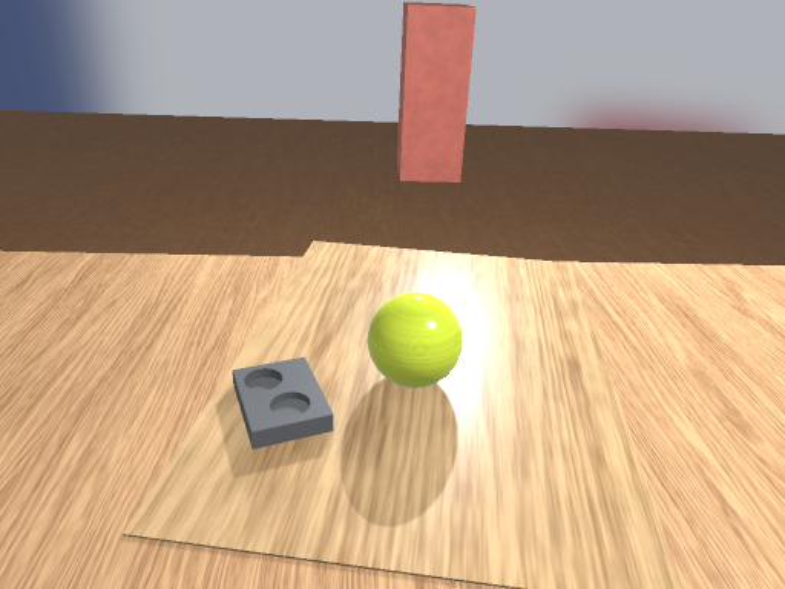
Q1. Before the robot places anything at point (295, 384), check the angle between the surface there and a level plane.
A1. About 1°.

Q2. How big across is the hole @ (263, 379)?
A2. About 26 mm.

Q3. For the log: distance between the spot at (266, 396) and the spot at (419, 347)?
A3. About 105 mm.

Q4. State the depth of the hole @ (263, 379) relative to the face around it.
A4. About 7 mm.

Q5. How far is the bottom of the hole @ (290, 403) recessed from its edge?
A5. About 6 mm.

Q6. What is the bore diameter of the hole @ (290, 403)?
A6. About 26 mm.

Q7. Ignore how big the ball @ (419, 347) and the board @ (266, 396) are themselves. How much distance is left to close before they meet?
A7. About 40 mm.

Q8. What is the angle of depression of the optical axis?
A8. About 27°.

